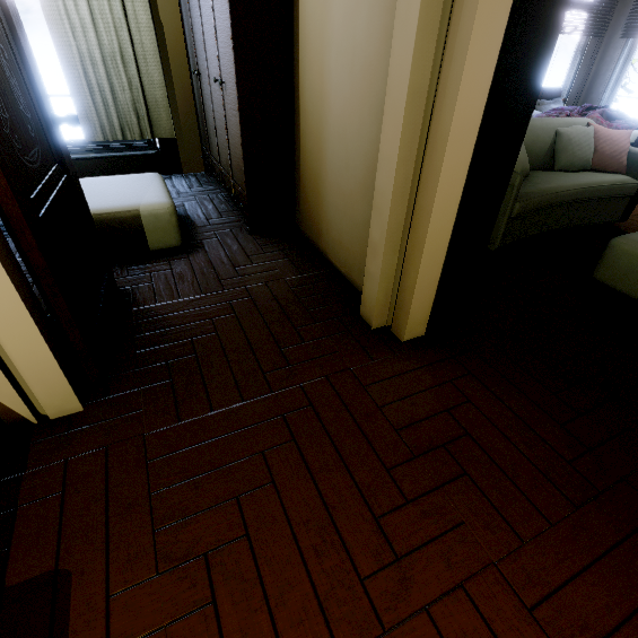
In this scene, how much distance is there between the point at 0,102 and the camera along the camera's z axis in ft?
4.44

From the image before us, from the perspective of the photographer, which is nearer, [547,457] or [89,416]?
[547,457]

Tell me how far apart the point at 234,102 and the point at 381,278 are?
1882mm

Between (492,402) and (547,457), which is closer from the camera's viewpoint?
(547,457)

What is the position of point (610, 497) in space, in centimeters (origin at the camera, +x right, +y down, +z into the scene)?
(113, 69, 136)

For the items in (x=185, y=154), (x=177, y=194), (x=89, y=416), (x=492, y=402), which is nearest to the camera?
(x=89, y=416)

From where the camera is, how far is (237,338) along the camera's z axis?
6.78 feet

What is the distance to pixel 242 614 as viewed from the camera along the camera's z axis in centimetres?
106

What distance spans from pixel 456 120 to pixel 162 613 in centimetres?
195

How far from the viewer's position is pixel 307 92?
8.30ft

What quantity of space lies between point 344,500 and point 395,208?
131 centimetres

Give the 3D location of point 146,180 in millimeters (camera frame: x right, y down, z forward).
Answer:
(-1452, -1170, 3096)

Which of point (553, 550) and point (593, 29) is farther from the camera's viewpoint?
point (593, 29)

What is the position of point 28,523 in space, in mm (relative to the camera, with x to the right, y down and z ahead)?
(-994, 702, 1252)

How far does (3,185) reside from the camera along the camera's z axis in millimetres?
1207

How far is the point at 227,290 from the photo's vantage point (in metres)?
2.46

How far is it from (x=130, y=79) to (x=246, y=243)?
7.82 feet

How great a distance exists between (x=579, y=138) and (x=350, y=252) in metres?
2.66

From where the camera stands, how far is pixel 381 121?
1867mm

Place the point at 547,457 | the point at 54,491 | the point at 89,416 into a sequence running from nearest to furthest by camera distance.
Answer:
the point at 54,491, the point at 547,457, the point at 89,416

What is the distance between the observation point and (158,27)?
3.77 metres

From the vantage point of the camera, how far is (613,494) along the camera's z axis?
4.51 ft

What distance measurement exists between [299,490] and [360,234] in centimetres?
156
